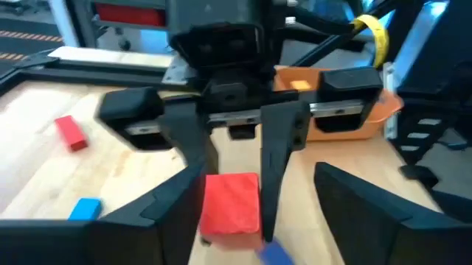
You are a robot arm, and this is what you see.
Q: Of the red block at (230, 220) and the blue block at (87, 209), is the blue block at (87, 209) the one that isn't nearer the camera?
A: Yes.
Q: A person stands across from the camera looking straight at it. To that person, is the red block at (230, 220) on the right or left side of the blue block at (87, 209)?
A: Left.
Q: If the photo were rotated 90 degrees clockwise, would the blue block at (87, 209) appear above or below the red block at (230, 220)?
A: Above.
Q: Under the rule 'ignore the red block at (230, 220) unless it is the farther of it and the blue block at (87, 209) from the lens', is the red block at (230, 220) ignored?
A: Yes.
